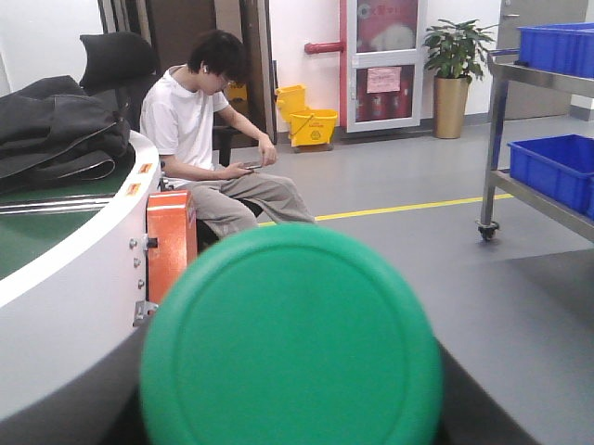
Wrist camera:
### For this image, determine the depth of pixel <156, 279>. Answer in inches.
37.7 inches

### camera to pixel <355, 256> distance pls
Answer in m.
0.075 meters

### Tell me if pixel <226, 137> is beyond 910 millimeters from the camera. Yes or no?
Yes

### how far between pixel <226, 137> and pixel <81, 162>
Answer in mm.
1137 millimeters

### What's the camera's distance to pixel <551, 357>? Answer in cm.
163.5 centimeters

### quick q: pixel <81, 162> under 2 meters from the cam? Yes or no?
Yes

